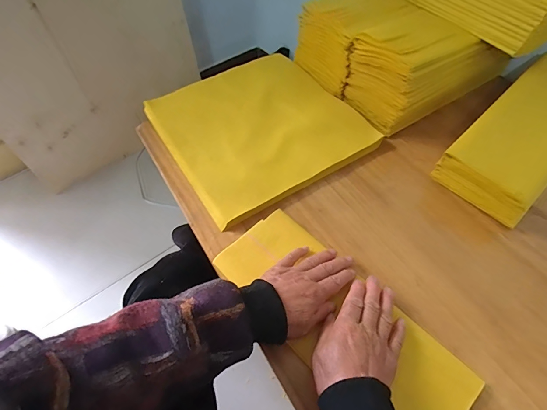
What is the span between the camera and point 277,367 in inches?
15.08

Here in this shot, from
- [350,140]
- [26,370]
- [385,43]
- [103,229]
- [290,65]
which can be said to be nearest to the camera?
[26,370]

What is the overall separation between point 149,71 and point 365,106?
74.6cm

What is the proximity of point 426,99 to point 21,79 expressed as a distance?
36.44 inches

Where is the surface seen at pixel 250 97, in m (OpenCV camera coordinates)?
(-0.043, -0.196, 0.612)

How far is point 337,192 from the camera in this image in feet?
1.690

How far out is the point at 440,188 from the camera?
517mm

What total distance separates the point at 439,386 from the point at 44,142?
1.095m

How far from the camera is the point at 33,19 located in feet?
2.529

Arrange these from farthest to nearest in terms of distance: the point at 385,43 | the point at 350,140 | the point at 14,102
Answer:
the point at 14,102
the point at 350,140
the point at 385,43

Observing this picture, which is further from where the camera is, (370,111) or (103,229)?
(103,229)

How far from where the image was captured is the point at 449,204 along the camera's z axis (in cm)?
50.1

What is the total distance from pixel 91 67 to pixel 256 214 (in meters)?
0.773

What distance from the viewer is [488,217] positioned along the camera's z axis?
1.586 ft

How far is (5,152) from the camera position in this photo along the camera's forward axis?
1.029 m

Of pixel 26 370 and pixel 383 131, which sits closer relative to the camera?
pixel 26 370

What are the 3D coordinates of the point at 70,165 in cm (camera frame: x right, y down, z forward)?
(-63.4, -12.5, 104.7)

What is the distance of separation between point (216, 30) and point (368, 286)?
108.5 cm

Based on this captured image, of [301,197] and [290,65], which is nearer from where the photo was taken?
[301,197]

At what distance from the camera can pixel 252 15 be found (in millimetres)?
1169

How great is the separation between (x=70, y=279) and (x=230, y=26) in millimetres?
994

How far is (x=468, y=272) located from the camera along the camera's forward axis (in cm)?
43.7

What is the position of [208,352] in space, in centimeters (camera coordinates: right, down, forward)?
(-6.0, 13.8, 31.5)
